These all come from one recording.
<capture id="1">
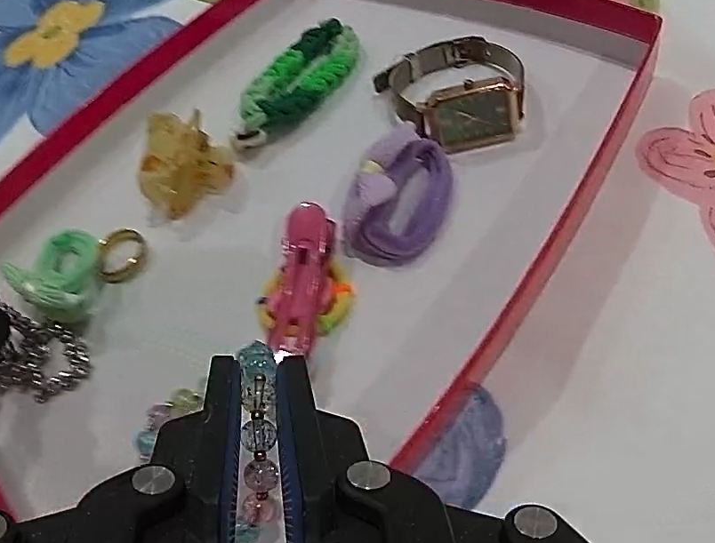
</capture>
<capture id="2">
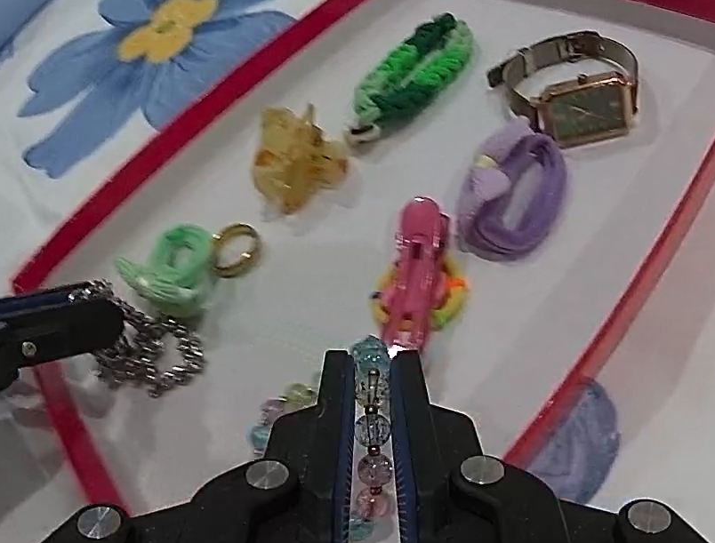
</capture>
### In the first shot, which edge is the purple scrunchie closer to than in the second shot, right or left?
Left.

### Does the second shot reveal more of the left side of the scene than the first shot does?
Yes.

